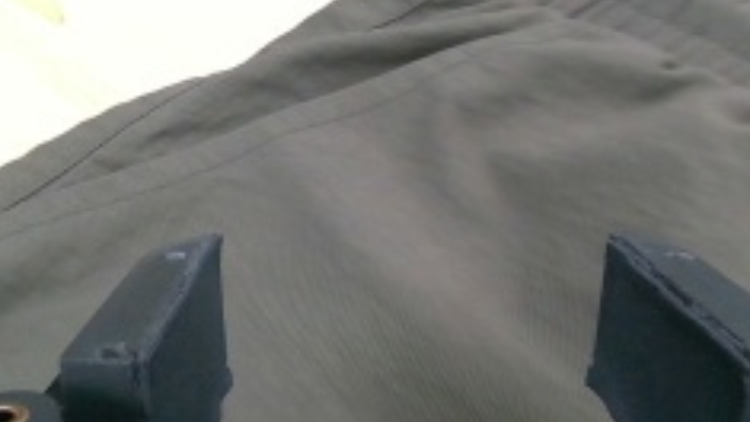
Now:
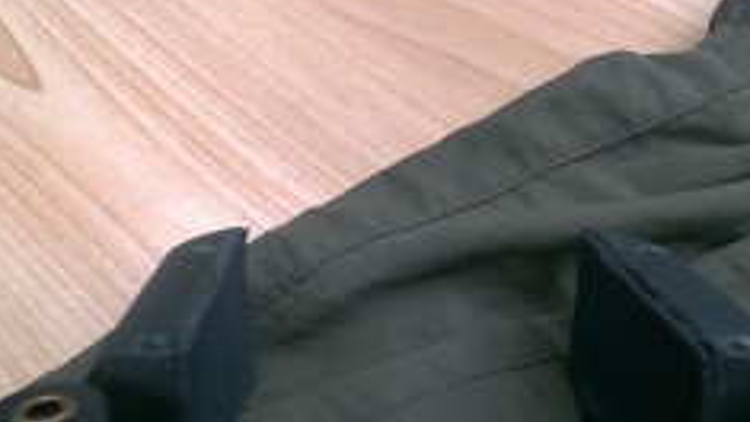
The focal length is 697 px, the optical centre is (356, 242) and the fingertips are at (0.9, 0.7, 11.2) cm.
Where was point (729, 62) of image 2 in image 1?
out of view
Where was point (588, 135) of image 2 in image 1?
[385, 12]
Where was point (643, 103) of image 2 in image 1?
out of view
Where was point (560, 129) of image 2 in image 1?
[366, 9]
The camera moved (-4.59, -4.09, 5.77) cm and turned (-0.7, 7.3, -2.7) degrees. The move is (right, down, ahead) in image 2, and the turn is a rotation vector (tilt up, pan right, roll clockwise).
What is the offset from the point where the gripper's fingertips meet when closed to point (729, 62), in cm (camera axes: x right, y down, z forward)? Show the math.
In image 1: out of view, so can't triangulate
Estimated depth ≈ 11.8 cm
Right of the camera = (x − centre x) × depth ÷ focal length = (729 − 356) × 11.8 ÷ 697 = 6.3 cm
Down from the camera = (y − centre y) × depth ÷ focal length = (62 − 242) × 11.8 ÷ 697 = -3.0 cm
Offset = (right, down, depth) − fingertips = (6.3, -3.0, 11.8) − (0.9, 0.7, 11.2) = (5.4, -3.7, 0.6) cm
Between the fingers? no
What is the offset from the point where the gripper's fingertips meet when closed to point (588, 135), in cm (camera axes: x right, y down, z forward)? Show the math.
In image 1: (385, 12)
Lens distortion: small
With the camera's turn undone = (385, 12) rotated by (0.7, -7.3, 2.7) degrees = (307, 2)
Parallax in x = 307 − 588 = -281 px
Pixels from centre = 307 − 356 = -49 px
Depth = (focal length × move right − pixels from centre × move ahead) ÷ parallax = (697 × (-4.59) − (-49) × 5.77) ÷ (-281) = (-3199.23 − (-282.73)) ÷ (-281) = -2916.5 ÷ (-281) = 10.4 cm
Right of the camera = (x − centre x) × depth ÷ focal length = (588 − 356) × 10.4 ÷ 697 = 3.5 cm
Down from the camera = (y − centre y) × depth ÷ focal length = (135 − 242) × 10.4 ÷ 697 = -1.6 cm
Offset = (right, down, depth) − fingertips = (3.5, -1.6, 10.4) − (0.9, 0.7, 11.2) = (2.6, -2.3, -0.8) cm
Between the fingers? no
